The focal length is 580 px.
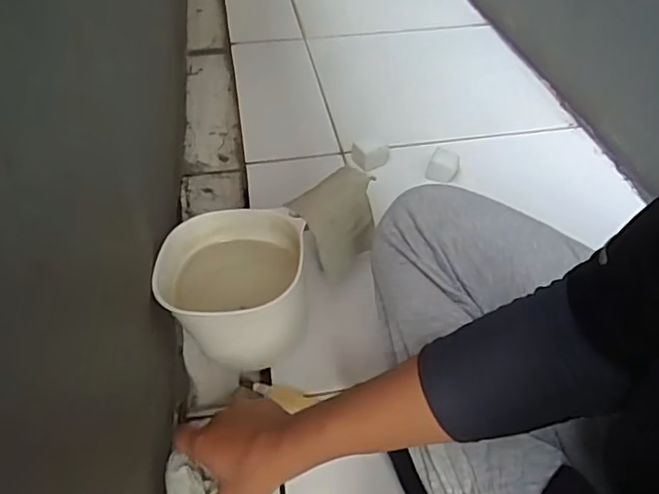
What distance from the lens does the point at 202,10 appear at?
1232mm

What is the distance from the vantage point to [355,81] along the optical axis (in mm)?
1252

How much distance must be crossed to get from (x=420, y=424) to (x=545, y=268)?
0.545ft

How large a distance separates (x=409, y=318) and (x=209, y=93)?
687mm

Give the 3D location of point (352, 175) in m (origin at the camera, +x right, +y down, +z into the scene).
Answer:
(0.026, -0.080, 0.651)

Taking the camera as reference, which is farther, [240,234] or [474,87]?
[474,87]

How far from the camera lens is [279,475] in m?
0.438

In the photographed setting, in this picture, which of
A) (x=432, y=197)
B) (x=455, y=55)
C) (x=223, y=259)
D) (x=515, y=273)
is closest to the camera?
(x=515, y=273)

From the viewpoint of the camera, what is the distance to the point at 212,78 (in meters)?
1.055

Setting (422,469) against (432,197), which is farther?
(432,197)

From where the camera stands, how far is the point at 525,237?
1.623ft

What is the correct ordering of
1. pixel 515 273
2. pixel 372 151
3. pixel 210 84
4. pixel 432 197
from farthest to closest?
pixel 210 84
pixel 372 151
pixel 432 197
pixel 515 273

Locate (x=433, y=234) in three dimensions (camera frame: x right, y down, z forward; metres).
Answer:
(0.089, -0.011, 0.498)

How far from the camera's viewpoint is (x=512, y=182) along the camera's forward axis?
2.985 feet

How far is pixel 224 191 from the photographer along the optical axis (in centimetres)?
82.9

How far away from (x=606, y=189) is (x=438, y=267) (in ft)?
1.724

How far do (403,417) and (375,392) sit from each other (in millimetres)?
29

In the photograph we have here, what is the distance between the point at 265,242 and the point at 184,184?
0.259m

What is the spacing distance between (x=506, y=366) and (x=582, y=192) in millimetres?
608

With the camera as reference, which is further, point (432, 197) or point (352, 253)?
point (352, 253)

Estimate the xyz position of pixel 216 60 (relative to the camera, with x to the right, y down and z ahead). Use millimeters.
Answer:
(-215, -354, 1093)

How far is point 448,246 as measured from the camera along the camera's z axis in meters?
0.483

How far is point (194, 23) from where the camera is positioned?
1194mm
